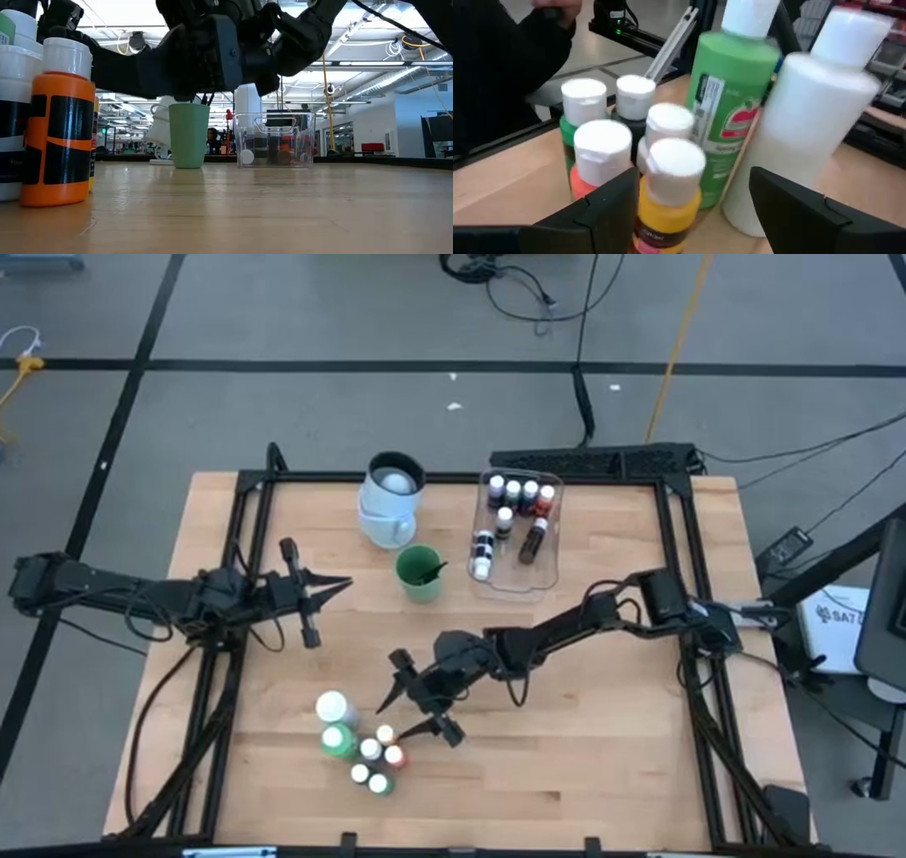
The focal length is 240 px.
wrist cam up-down from the tool axis to the green bottle @ (734, 104) = Up 0.022 meters
alignment offset from the tool axis to the white cap @ (669, 195) = Left 0.011 meters; down 0.007 meters
forward distance from the fingertips along the tool axis to the green bottle @ (734, 104) = 0.045 meters
the green bottle @ (734, 104) lateral offset from jaws = Right 0.027 meters
